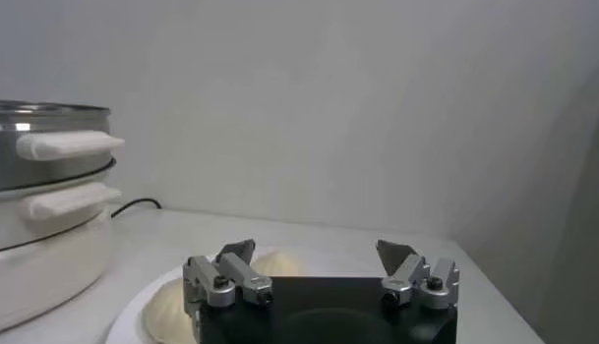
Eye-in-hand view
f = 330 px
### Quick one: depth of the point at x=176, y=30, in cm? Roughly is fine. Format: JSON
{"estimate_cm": 64}

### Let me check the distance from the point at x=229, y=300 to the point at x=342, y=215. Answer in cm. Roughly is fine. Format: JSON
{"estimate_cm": 53}

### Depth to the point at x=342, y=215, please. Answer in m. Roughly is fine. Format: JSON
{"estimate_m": 0.66}

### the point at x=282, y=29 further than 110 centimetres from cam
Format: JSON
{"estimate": false}

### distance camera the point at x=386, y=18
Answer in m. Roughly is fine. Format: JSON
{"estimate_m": 0.57}

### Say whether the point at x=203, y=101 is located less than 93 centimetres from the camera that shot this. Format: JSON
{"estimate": true}

